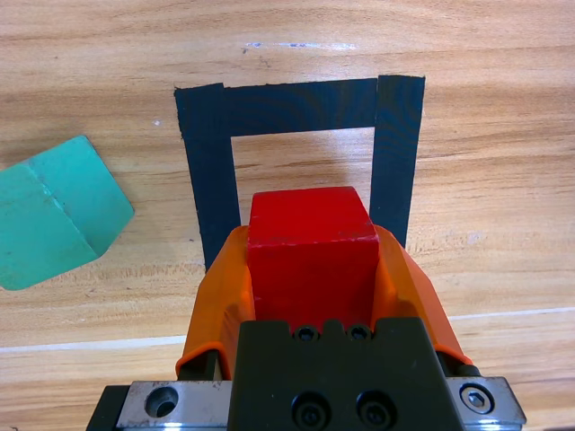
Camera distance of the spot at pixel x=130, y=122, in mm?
Estimated at 146 millimetres.
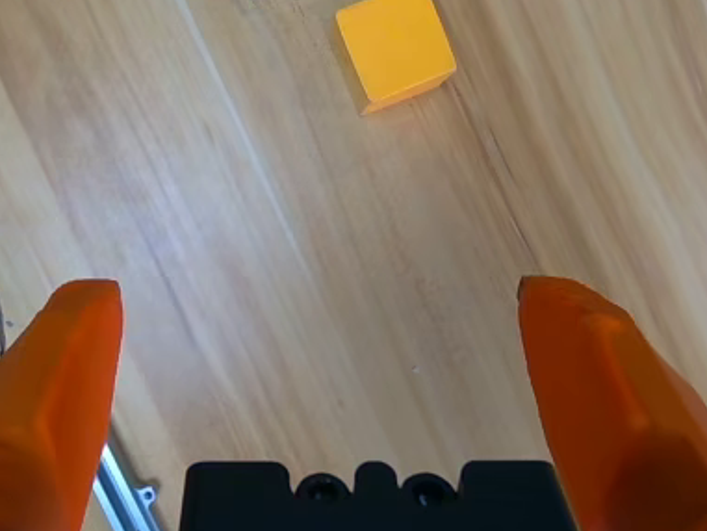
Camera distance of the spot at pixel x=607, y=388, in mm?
Estimated at 117 millimetres.
